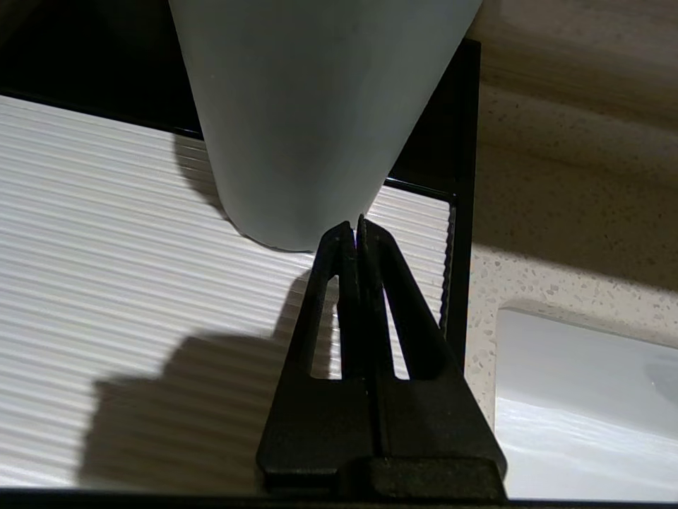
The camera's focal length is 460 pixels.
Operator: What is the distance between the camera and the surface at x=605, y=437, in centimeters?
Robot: 35.9 centimeters.
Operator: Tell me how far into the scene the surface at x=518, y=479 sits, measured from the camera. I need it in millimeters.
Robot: 334 millimeters.
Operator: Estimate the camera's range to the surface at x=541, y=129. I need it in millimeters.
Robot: 286 millimeters.
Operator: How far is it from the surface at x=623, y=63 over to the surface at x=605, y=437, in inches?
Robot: 10.7 inches.
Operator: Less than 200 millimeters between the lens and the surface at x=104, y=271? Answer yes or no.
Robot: Yes.
